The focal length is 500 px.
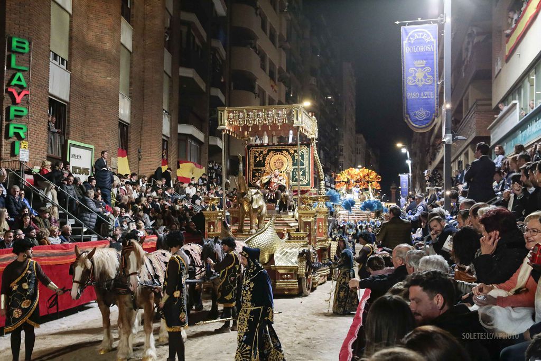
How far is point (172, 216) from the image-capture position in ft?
60.8

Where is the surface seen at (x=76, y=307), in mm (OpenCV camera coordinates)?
(-4827, 3174, 12344)

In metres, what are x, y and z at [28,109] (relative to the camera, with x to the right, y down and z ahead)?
(-8.11, -2.37, 16.58)

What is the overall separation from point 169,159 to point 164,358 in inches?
912

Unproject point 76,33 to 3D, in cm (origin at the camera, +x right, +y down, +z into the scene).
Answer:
(-796, -604, 2030)

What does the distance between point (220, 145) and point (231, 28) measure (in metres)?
10.5

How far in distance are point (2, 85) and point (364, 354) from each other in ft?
54.8

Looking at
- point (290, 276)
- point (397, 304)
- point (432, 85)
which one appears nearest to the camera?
point (397, 304)

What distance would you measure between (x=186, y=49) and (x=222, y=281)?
84.7 feet

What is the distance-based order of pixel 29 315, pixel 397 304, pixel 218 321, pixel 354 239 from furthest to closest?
pixel 354 239, pixel 218 321, pixel 29 315, pixel 397 304

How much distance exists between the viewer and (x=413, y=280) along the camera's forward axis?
3.34 m

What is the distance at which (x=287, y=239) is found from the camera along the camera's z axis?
599 inches

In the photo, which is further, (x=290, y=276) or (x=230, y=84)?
(x=230, y=84)

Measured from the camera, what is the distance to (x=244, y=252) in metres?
7.09

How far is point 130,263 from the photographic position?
7.89 m

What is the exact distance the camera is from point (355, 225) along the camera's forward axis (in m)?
32.7

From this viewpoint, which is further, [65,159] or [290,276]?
[65,159]

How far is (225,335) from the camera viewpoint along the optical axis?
9609 millimetres

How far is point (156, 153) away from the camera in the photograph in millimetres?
27266

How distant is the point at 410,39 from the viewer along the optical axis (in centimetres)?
1689

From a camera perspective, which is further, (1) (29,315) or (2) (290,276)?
(2) (290,276)

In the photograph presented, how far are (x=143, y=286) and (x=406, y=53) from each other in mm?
12691

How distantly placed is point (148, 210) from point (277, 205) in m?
4.87
